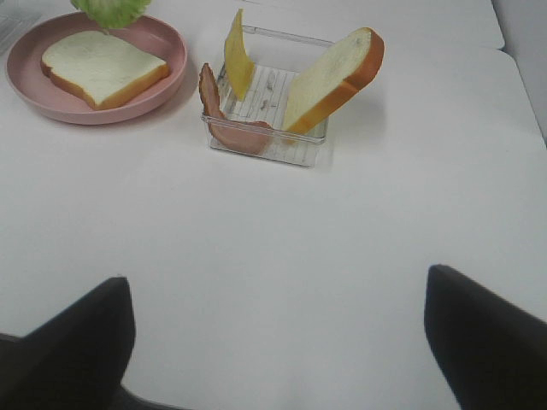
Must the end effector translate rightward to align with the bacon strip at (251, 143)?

No.

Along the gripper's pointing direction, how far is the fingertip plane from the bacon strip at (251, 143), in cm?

That'd be 35.1 centimeters.

